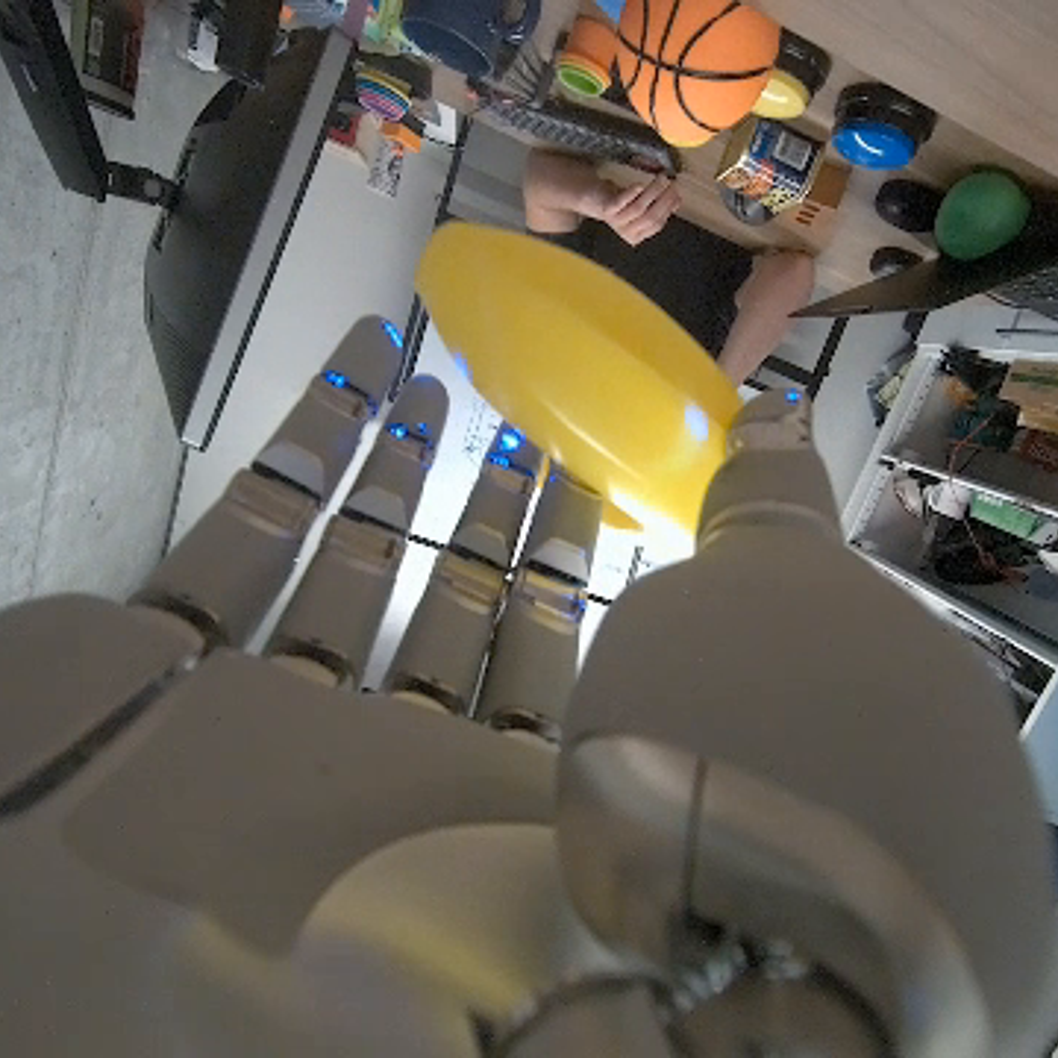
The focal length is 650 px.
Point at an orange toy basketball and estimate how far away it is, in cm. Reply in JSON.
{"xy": [703, 48], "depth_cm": 43.1}
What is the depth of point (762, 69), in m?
0.451
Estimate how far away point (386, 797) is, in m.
0.061
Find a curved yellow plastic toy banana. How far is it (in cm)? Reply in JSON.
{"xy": [574, 374], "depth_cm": 12.8}
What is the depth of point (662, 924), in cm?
4.9
